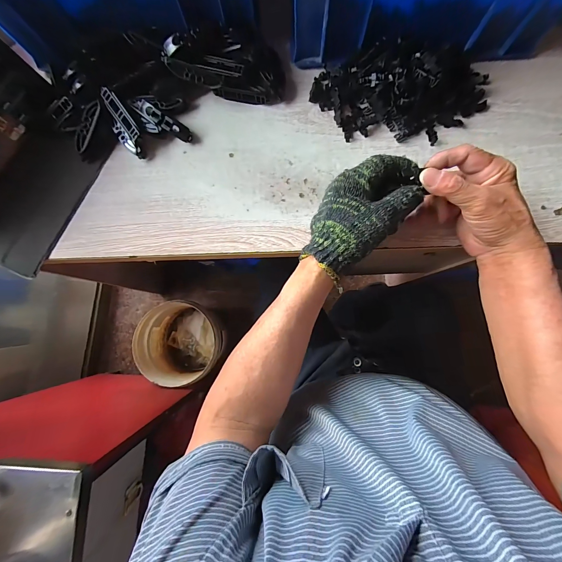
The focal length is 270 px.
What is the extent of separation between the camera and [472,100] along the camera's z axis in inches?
14.43

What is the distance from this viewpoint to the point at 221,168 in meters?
0.374

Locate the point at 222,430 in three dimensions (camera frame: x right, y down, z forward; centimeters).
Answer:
(-6.3, 16.0, 29.8)

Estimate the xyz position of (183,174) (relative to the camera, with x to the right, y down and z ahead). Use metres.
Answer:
(-0.134, -0.147, 0.373)

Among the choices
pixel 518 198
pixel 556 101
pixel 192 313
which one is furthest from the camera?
pixel 192 313

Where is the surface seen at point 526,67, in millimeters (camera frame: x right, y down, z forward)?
(334, -291, 370)

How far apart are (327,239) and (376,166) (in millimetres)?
90

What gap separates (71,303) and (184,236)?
1.166 m

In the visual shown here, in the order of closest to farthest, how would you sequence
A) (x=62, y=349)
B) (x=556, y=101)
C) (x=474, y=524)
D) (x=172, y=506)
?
(x=474, y=524) → (x=172, y=506) → (x=556, y=101) → (x=62, y=349)

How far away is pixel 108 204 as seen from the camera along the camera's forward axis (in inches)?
14.85

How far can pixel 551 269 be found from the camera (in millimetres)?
261

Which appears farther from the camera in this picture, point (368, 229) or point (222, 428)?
point (222, 428)

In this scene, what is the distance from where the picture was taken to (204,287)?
1.071 metres

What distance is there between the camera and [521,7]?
0.315m

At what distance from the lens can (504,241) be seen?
277 mm

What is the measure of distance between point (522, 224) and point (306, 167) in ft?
0.806

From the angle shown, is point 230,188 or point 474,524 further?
point 230,188

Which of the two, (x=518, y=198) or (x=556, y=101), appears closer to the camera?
(x=518, y=198)

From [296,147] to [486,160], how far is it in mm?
221

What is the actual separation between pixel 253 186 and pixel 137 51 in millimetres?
228

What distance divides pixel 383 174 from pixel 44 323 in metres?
1.333

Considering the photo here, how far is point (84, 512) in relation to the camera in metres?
0.380

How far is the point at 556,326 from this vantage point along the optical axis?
0.258 meters
